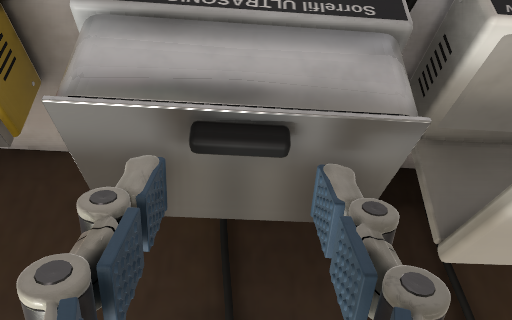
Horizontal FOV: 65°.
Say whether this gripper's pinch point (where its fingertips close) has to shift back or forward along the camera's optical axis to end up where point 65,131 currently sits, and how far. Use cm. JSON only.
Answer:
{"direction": "forward", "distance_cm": 2.8}

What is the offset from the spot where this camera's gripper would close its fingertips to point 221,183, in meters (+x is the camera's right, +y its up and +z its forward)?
(-0.012, 0.005, 0.062)

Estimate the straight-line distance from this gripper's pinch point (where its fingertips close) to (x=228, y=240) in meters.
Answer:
0.20

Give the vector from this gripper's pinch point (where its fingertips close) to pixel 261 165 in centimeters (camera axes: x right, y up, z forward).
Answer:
(0.8, 1.5, 4.8)

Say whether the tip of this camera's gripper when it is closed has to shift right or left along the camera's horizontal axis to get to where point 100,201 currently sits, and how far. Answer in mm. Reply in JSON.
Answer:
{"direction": "left", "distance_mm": 39}

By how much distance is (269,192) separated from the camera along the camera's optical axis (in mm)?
208

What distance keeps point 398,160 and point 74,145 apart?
0.14 m

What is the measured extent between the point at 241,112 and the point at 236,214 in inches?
3.55

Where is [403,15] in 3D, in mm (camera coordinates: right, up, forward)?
(70, 68, 189)

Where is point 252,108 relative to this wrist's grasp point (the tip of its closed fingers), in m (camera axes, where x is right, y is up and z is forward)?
(0.004, 0.037, 0.017)

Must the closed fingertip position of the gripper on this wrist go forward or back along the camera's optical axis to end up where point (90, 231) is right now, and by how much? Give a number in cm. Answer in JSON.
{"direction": "back", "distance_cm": 3.2}

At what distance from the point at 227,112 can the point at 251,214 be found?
0.09m

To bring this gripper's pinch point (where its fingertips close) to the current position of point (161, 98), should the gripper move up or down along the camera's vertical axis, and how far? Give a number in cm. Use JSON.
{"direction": "up", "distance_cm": 4.1}

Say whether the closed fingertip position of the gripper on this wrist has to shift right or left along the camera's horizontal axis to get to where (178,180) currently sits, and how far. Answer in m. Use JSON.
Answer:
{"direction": "left", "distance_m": 0.033}

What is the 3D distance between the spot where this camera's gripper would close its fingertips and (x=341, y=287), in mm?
44

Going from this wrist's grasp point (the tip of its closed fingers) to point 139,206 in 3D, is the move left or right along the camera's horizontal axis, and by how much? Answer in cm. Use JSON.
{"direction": "left", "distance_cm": 3.1}

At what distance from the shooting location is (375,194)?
0.21 metres

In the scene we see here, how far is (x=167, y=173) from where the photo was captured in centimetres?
19.4

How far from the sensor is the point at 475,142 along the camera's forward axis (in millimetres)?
275

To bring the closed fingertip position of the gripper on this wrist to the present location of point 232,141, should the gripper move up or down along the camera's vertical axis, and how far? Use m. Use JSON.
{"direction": "up", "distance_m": 0.024}
